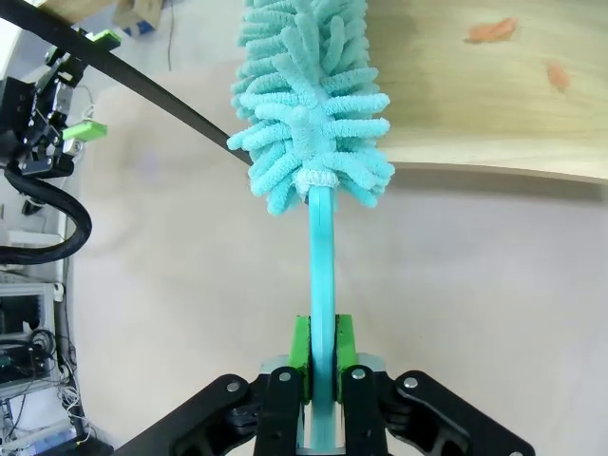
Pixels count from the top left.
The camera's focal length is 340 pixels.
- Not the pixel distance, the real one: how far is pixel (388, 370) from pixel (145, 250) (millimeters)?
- about 353 millimeters
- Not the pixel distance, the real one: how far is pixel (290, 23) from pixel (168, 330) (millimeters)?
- about 412 millimeters
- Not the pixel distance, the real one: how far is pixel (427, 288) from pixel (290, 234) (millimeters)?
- about 166 millimeters
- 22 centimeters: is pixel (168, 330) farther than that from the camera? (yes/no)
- yes
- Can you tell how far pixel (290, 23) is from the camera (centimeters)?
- about 13.2 centimeters
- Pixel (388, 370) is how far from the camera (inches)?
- about 14.0 inches
